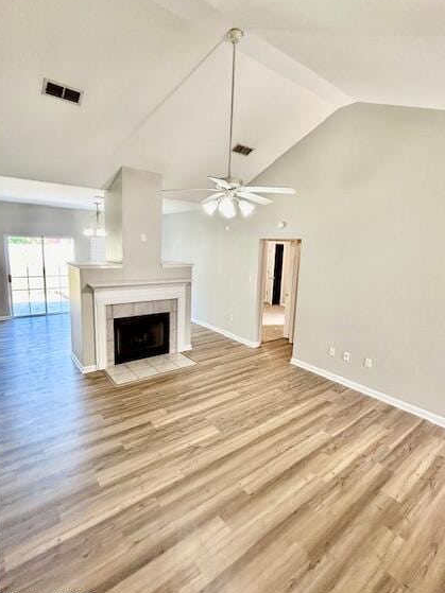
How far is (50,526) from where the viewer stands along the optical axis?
2.03 m

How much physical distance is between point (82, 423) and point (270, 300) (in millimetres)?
7370

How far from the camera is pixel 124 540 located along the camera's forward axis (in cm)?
196

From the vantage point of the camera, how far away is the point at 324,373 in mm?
4644

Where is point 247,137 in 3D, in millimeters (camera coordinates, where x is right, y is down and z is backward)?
(371, -2344, -4160)

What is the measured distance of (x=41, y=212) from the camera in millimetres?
7586

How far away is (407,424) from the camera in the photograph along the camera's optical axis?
3450mm

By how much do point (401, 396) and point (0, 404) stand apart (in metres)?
5.05

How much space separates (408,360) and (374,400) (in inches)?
28.3

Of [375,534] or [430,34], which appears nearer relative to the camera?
[430,34]

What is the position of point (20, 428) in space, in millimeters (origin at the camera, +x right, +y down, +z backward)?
(-2183, 1420, -3067)

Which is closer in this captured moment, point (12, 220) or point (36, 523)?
point (36, 523)

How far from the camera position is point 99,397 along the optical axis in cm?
376

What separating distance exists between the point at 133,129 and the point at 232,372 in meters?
3.73

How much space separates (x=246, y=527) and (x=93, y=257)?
8345mm

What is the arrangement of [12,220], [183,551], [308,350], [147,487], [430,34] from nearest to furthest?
[430,34], [183,551], [147,487], [308,350], [12,220]

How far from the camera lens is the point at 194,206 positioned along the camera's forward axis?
6.77m

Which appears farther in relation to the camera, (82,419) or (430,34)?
(82,419)

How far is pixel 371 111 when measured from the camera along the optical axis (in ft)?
12.3

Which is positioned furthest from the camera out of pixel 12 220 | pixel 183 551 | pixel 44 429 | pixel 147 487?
pixel 12 220

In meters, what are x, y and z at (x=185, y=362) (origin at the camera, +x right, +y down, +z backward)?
(-0.65, 1.14, -5.00)

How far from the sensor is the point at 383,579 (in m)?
1.82

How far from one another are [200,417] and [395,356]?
104 inches
